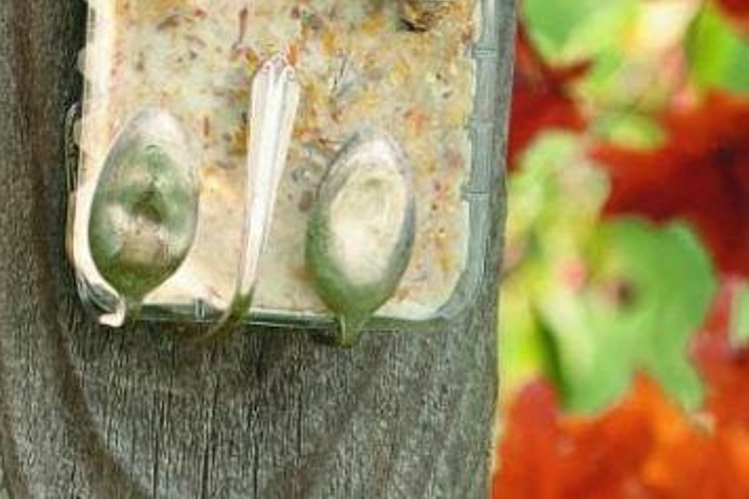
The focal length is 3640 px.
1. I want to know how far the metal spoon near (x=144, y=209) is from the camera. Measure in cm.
About 113.8 cm.
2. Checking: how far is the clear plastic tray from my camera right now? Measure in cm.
About 116.8 cm.
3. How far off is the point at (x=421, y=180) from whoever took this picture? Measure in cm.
About 117.6 cm.
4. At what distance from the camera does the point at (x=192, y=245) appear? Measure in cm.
About 115.7 cm.
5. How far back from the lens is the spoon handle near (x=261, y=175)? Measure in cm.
About 114.5 cm.
